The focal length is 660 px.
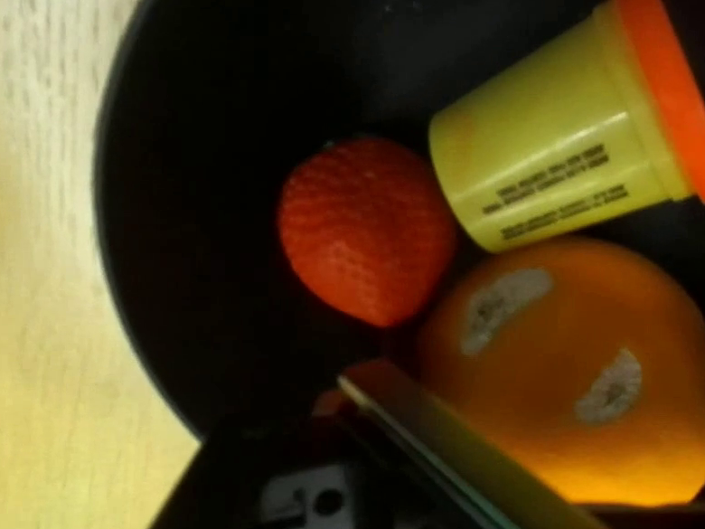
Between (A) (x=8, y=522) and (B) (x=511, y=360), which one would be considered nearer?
(B) (x=511, y=360)

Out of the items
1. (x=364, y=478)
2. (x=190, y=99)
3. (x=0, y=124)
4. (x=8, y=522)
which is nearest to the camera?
(x=364, y=478)

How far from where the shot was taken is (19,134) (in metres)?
0.197

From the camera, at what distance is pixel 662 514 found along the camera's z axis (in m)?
0.089

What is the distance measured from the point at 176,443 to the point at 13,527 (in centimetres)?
9.8

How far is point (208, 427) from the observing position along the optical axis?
155 millimetres

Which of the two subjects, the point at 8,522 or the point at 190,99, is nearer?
the point at 190,99

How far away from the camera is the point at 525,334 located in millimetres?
142

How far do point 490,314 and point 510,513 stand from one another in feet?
0.232

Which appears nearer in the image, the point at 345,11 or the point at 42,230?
the point at 345,11

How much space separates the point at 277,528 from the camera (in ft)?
0.370

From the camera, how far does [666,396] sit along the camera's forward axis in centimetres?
13.3

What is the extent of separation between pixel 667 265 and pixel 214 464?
5.35 inches

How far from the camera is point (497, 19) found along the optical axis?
0.511ft

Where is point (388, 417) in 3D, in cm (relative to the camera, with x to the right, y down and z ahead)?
(0.6, 2.6, 11.3)

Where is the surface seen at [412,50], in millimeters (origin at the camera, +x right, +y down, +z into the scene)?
(15, -52, 162)

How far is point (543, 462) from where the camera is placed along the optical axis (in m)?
0.132

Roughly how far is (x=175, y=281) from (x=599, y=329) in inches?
3.67

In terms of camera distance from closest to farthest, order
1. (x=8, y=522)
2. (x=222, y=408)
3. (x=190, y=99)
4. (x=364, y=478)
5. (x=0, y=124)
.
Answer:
(x=364, y=478) < (x=190, y=99) < (x=222, y=408) < (x=0, y=124) < (x=8, y=522)

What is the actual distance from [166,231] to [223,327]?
2.9cm

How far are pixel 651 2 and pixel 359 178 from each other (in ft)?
0.237

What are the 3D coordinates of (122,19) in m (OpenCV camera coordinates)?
(-0.056, -0.061, 0.175)

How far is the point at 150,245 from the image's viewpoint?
14.4 cm
